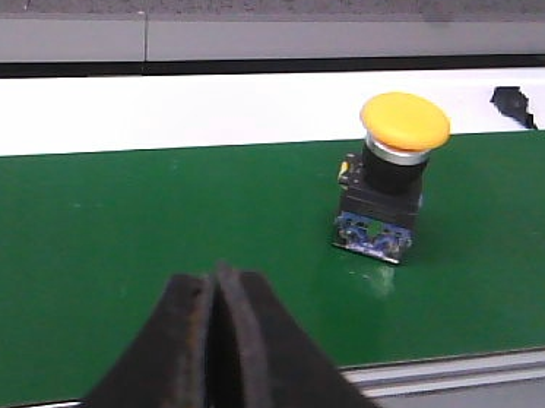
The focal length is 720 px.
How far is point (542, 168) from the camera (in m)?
0.422
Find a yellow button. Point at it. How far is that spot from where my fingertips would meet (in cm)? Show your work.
Where the fingertips would meet: pixel (207, 362), depth ≈ 11.6 cm
Yellow button: pixel (402, 120), depth ≈ 32.3 cm
Forward = object depth − fingertip depth = 32.3 − 11.6 = 20.7 cm
Right of the fingertips ≈ 8.7 cm
Down from the fingertips ≈ -5.0 cm
Distance = √(forward² + right² + down²) = √(20.7² + 8.7² + (-5.0)²) = 23.0 cm
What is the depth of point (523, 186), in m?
0.406
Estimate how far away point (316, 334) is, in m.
0.315
